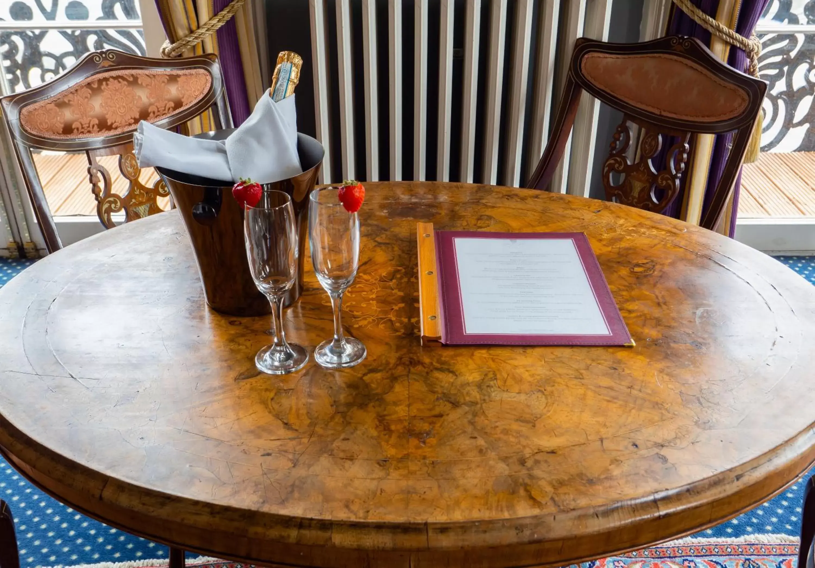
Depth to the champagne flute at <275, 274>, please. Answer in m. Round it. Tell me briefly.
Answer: Around 1.3 metres.
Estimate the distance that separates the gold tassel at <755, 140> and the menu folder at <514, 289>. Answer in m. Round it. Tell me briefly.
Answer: 1.2 metres
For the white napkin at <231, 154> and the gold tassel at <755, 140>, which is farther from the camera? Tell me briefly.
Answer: My answer is the gold tassel.
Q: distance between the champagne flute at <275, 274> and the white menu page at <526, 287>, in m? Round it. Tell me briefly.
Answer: About 0.4 metres, straight-line.
